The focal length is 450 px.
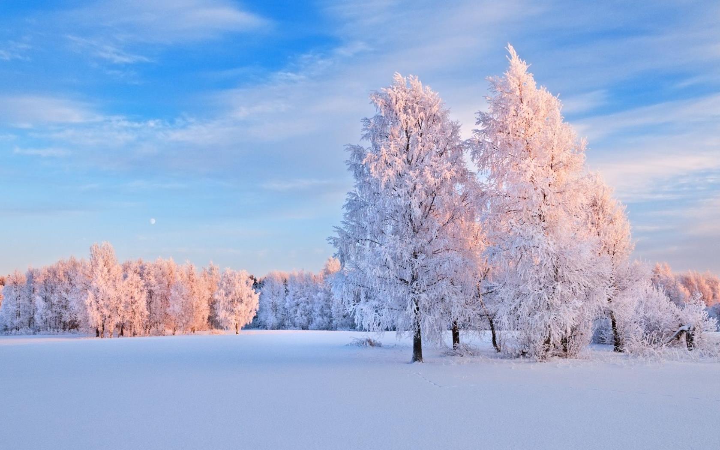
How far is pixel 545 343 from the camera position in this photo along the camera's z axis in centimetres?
1712

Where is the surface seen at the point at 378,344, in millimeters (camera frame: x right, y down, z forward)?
(1026, 6725, 25188)

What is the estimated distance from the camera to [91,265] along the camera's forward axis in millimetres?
54375

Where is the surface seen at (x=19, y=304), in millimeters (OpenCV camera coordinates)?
(-58913, 13738, 77250)

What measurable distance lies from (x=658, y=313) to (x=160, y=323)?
68.0 meters

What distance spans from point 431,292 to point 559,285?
4.43m

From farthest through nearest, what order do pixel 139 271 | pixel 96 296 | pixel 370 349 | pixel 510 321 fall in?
pixel 139 271
pixel 96 296
pixel 370 349
pixel 510 321

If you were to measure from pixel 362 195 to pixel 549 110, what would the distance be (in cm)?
806

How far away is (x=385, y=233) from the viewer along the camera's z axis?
1723cm

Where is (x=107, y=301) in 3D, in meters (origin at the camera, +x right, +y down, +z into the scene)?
(-29.55, 8.90, 52.28)

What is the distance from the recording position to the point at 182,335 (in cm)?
5284

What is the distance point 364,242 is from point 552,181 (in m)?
7.43

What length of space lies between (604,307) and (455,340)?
21.1 feet

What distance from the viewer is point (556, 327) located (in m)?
15.5

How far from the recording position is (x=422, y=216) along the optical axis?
56.1 ft

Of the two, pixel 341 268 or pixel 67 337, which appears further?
pixel 67 337

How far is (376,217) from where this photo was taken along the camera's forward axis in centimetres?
1680

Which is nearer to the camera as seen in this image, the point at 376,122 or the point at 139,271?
the point at 376,122

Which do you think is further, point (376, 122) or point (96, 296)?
point (96, 296)

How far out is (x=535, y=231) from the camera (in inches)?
624

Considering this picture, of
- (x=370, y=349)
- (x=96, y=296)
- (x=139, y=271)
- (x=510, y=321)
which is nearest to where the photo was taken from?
(x=510, y=321)

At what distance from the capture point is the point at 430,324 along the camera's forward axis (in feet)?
51.8

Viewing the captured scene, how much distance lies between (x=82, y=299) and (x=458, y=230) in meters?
52.2
